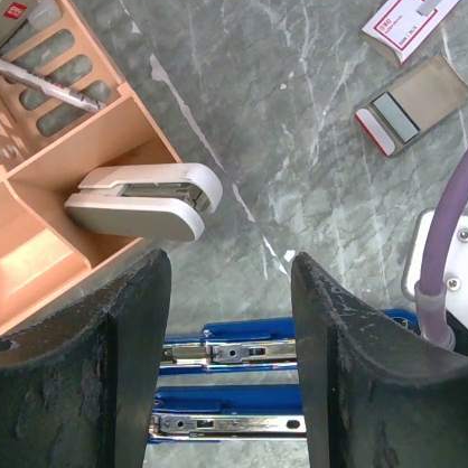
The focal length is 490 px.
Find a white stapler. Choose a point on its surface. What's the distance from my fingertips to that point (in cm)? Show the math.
Where the fingertips would meet: at (229, 259), depth ≈ 14.9 cm
White stapler: at (147, 199), depth ≈ 26.9 cm
Ahead = object depth - fingertip depth = 26.9 - 14.9 = 12.0 cm
Right of the fingertips ≈ -5.1 cm
Down from the fingertips ≈ -1.9 cm
Distance = sqrt(ahead^2 + right^2 + down^2) = sqrt(12.0^2 + (-5.1)^2 + (-1.9)^2) = 13.2 cm
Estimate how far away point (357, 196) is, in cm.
34.4
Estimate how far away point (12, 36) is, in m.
0.348
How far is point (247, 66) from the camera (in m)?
0.353
